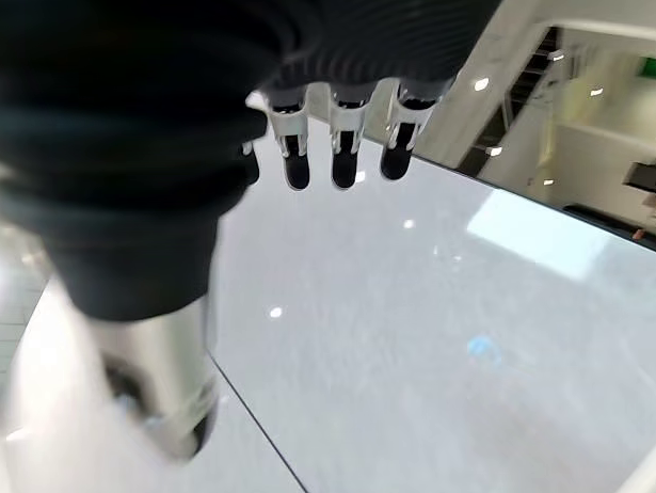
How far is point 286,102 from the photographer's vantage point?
12.9 cm

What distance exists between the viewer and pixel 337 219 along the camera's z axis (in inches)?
28.90

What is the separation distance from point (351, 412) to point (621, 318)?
16.90 inches

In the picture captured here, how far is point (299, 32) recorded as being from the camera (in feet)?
0.222

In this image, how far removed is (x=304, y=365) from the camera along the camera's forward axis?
2.230ft

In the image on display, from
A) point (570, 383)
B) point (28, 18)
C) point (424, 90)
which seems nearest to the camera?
point (28, 18)

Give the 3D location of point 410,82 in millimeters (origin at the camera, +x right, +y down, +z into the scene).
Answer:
(25, -50, 107)

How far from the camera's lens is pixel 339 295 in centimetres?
68.0

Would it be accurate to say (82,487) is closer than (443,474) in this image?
No

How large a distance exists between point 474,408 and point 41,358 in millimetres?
1315

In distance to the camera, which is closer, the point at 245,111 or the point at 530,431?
the point at 245,111

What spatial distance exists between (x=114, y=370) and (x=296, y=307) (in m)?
0.623

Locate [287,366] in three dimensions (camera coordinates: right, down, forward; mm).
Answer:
(-87, 256, 701)

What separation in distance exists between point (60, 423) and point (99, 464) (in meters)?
0.248

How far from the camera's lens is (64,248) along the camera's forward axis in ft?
0.199

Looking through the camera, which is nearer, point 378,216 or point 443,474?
point 443,474

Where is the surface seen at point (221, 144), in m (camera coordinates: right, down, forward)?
(-0.020, -0.019, 0.063)

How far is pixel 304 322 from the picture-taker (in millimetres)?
708

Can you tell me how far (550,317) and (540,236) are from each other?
0.122 metres

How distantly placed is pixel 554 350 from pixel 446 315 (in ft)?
0.496

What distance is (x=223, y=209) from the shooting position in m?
0.074

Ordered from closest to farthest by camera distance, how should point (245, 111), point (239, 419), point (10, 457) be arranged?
point (245, 111), point (239, 419), point (10, 457)

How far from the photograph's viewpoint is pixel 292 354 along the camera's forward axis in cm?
70.2
